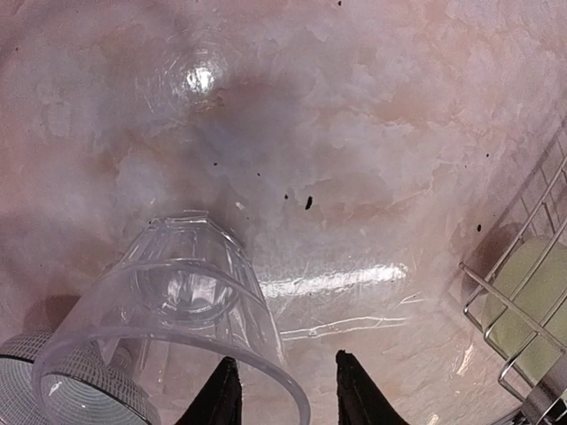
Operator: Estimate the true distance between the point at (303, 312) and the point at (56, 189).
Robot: 149 mm.
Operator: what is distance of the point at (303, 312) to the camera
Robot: 174 mm.
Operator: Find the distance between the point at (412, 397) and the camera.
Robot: 237 mm.
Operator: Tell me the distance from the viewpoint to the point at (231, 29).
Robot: 117 mm.
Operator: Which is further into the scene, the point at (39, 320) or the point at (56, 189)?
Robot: The point at (39, 320).
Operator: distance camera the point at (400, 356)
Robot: 208 mm.
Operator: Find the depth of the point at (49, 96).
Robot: 109 mm.
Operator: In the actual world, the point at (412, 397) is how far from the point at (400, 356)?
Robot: 74 mm.
